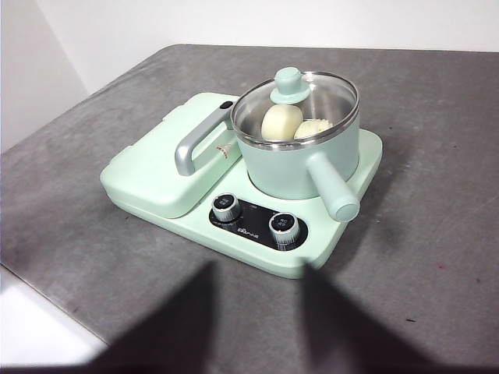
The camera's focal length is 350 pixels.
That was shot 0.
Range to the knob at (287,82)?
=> 40.4 cm
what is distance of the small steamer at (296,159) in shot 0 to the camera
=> 39.3 cm
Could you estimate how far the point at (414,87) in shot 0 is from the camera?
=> 66.1 cm
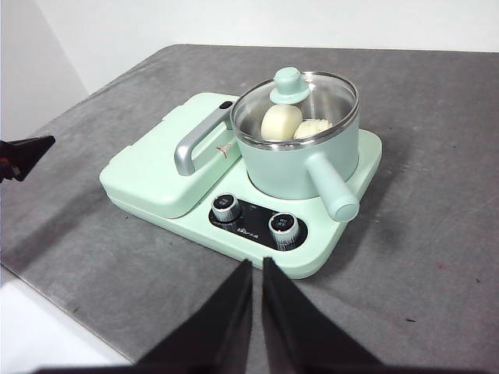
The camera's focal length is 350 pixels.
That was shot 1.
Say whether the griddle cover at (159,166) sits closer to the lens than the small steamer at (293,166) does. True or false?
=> false
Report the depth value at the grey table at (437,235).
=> 42.2 cm
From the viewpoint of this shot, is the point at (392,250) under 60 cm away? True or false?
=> true
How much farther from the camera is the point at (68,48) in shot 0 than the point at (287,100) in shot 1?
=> 109.5 cm
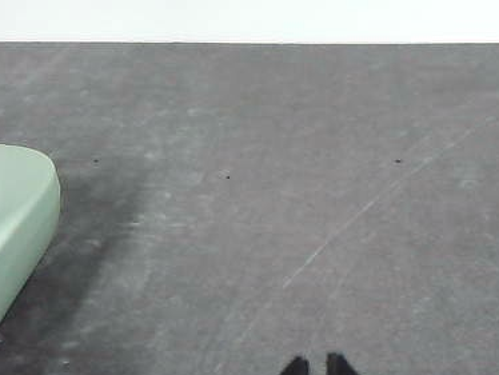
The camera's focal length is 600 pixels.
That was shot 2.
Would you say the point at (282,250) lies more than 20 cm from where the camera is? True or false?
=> true
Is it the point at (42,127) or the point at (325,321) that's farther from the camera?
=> the point at (42,127)
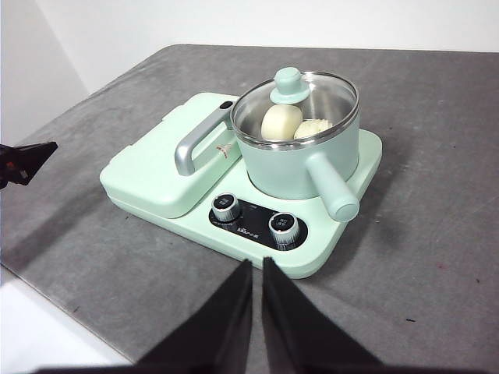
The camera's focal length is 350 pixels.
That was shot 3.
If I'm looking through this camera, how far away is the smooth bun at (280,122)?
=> 45.5 cm
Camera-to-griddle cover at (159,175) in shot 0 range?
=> 48.1 cm
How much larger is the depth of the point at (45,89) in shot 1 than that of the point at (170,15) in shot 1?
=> 41.0 cm
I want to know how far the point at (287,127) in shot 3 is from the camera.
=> 45.4 cm
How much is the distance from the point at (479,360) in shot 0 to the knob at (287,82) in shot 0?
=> 33.3 cm
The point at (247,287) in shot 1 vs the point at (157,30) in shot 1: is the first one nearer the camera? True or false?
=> true
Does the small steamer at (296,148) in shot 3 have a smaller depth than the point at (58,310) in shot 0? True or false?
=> true
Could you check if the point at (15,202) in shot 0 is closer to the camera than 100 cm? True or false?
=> true
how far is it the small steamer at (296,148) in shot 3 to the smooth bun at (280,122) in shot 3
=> 8.3 cm
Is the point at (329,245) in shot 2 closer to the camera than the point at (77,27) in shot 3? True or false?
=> true
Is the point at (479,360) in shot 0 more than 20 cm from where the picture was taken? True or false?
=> true
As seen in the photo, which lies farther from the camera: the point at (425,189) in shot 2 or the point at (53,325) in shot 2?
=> the point at (425,189) in shot 2
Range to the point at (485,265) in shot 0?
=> 38.1 cm
